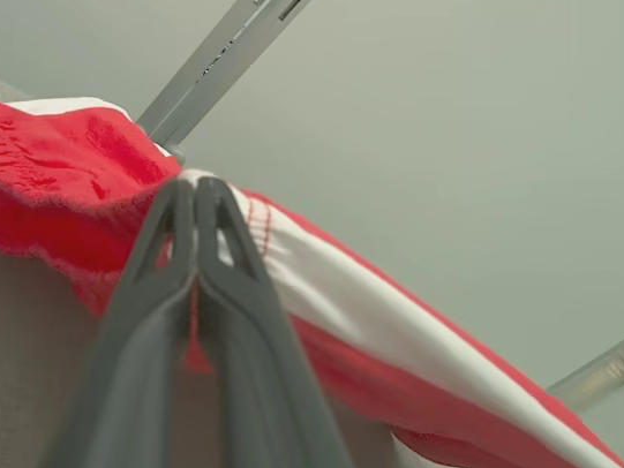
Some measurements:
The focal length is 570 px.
> Okay, the spot at pixel (615, 176) versus the red cloth at (38, 186): which one's closer to the camera?
The red cloth at (38, 186)
> Okay, the spot at pixel (29, 376) versus the spot at pixel (263, 293): which one's closer to the camera?
The spot at pixel (263, 293)
> Okay, the spot at pixel (37, 300) versus the spot at pixel (127, 59): which one's closer to the camera?
The spot at pixel (37, 300)
> Checking: how far is the spot at pixel (339, 119) from the red cloth at (38, 186)? [centimeters] Round it.
67 centimeters
> the depth at the spot at pixel (284, 131)? [centimeters] Round it.
81 centimeters
> Along the viewing direction, how far away is the spot at pixel (339, 119)? [centimeters] Round it.
83 centimeters
